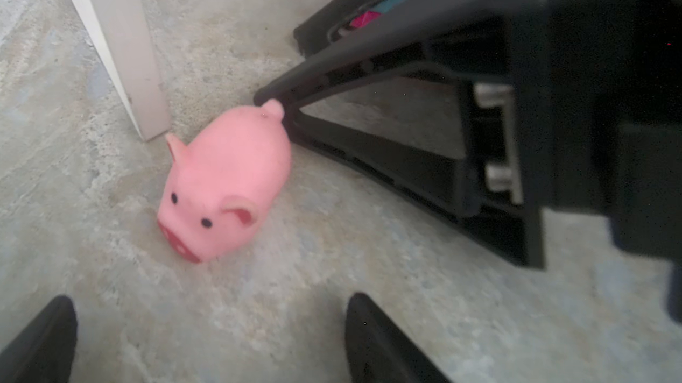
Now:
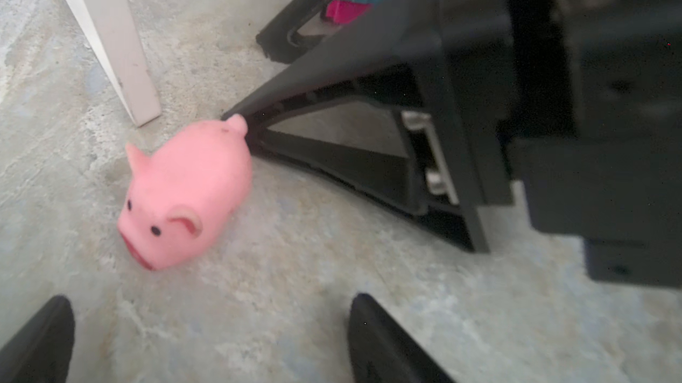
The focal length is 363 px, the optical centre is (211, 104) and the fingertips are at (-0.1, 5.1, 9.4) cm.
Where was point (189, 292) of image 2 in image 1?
[202, 337]
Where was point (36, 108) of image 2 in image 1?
[33, 112]
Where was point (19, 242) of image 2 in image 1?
[12, 269]
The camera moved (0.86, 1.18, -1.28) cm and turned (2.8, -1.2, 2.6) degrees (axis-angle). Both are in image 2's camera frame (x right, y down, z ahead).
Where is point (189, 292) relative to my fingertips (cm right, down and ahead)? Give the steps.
Same point in image 1: (202, 337)
Lens distortion: small
Without the rotation = (202, 337) rotated by (-2.8, 1.2, -2.6) degrees = (221, 363)
Parallax in y = 363 - 292 = 71 px
Pixels from centre = 363 - 104 = 259 px
Depth = (focal length × move down - pixels from centre × move ahead) / parallax = (363 × 1.18 - 259 × (-1.28)) / 71 = (428.34 - (-331.52)) / 71 = 759.86 / 71 = 10.7 cm
Right of the camera ≈ -0.6 cm
Down from the camera ≈ 5.2 cm
Offset = (right, down, depth) - fingertips = (-0.6, 5.2, 10.7) - (-0.1, 5.1, 9.4) = (-0.5, 0.1, 1.3) cm
Between the fingers? maybe
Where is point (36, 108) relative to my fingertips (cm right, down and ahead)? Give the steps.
Same point in image 1: (33, 112)
Lens distortion: small
Without the rotation = (33, 112) rotated by (-2.8, 1.2, -2.6) degrees = (43, 137)
Parallax in y = 137 - 108 = 29 px
Pixels from centre = 137 - 104 = 33 px
Depth = (focal length × move down - pixels from centre × move ahead) / parallax = (363 × 1.18 - 33 × (-1.28)) / 29 = (428.34 - (-42.24)) / 29 = 470.58 / 29 = 16.2 cm
Right of the camera = (x - centre x) × depth / focal length = (36 - 211) × 16.2 / 363 = -7.8 cm
Down from the camera = (y - centre y) × depth / focal length = (108 - 104) × 16.2 / 363 = 0.2 cm
Offset = (right, down, depth) - fingertips = (-7.8, 0.2, 16.2) - (-0.1, 5.1, 9.4) = (-7.7, -4.9, 6.8) cm
Between the fingers? no
